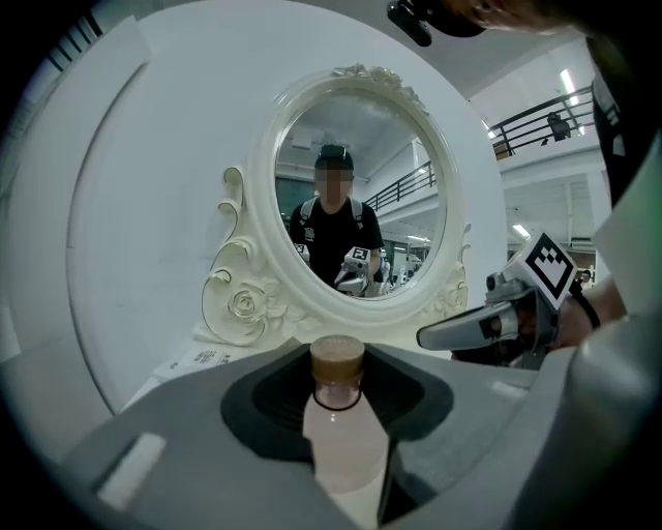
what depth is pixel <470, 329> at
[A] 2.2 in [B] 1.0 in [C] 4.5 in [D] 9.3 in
C
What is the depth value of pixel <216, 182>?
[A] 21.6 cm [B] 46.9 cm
A
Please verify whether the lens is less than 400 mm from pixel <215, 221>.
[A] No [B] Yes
B
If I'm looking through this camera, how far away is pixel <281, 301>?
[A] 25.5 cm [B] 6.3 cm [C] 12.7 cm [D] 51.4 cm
A
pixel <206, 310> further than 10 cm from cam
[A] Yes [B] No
A
